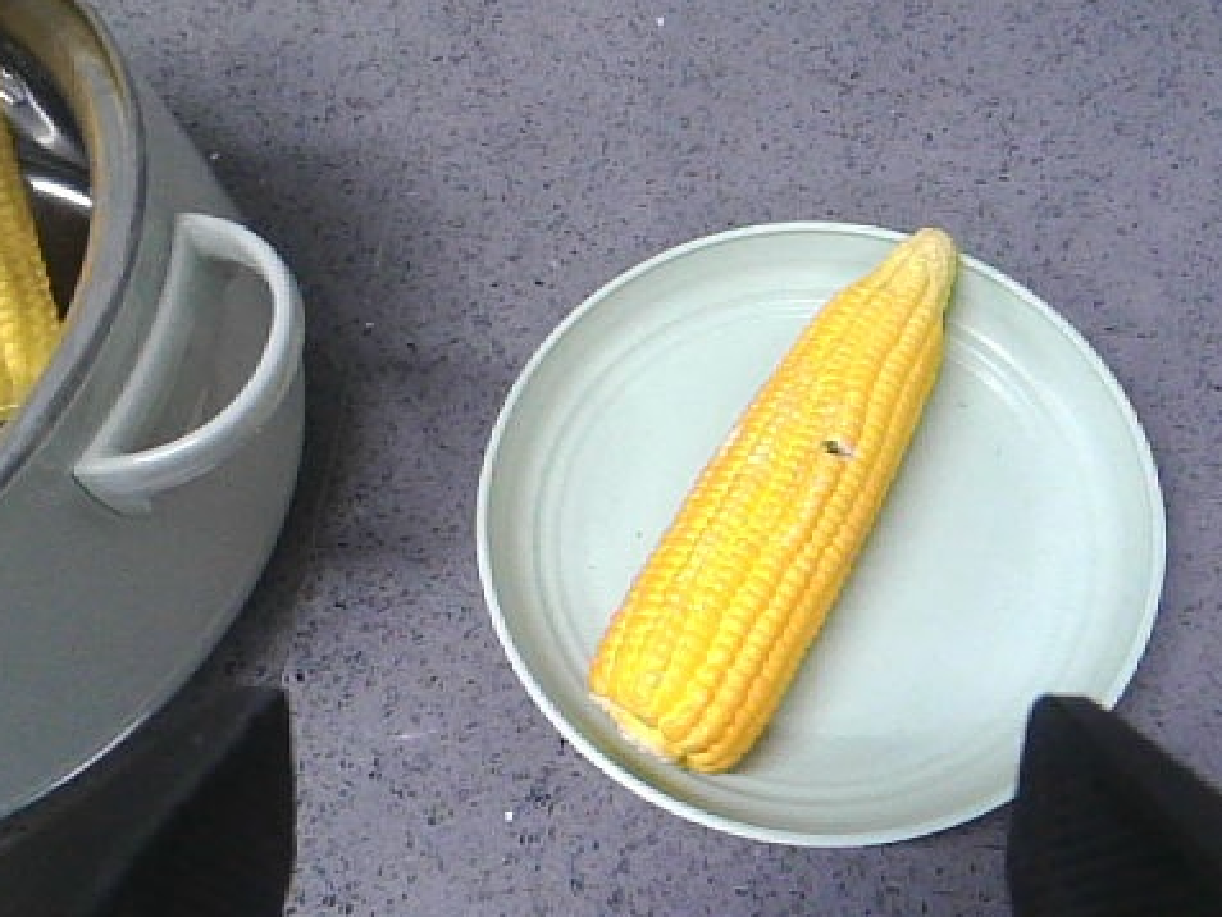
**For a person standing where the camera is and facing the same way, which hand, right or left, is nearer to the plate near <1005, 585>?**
Right

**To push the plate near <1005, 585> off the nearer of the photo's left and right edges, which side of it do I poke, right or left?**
Left

